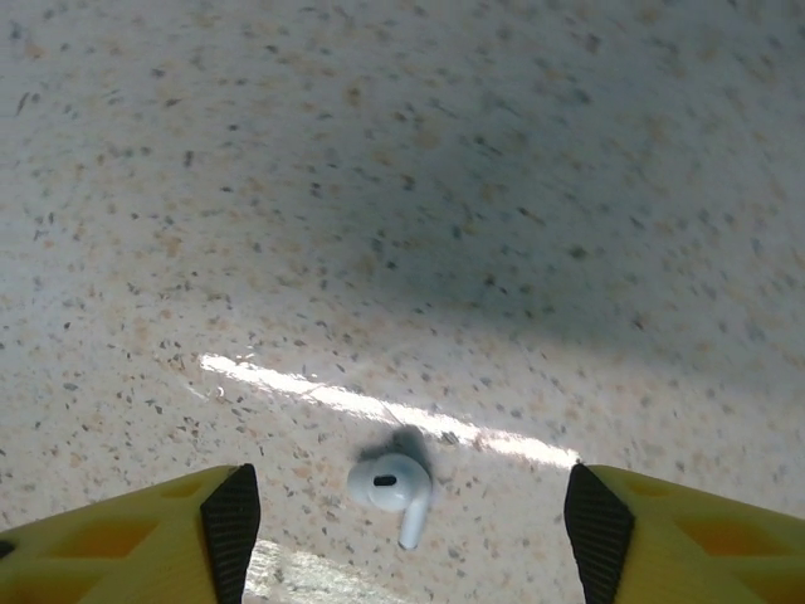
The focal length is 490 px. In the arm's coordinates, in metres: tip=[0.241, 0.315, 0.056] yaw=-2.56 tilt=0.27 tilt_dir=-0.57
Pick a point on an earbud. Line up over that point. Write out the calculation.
Earbud: pixel (393, 483)
Spot straight below the gripper: (428, 395)
Offset right in the picture: about -0.008 m
Offset up in the picture: about -0.020 m
Picture right, in the arm's axes = (cos(yaw), sin(yaw)) = (cos(-2.56), sin(-2.56)) = (-0.836, -0.549)
Picture up, in the arm's axes = (-sin(yaw), cos(yaw)) = (0.549, -0.836)
Move = offset right * picture right + offset up * picture up = -0.008 * (-0.836, -0.549) + (-0.020) * (0.549, -0.836) = (-0.004, 0.021) m
Target = tip + move = (0.241, 0.315) + (-0.004, 0.021) = (0.237, 0.336) m
Distance to move = sqrt((-0.004)^2 + 0.021^2) = 0.021 m
Lined up before moving (within 0.02 m)? 0.021 >= 0.02, so no
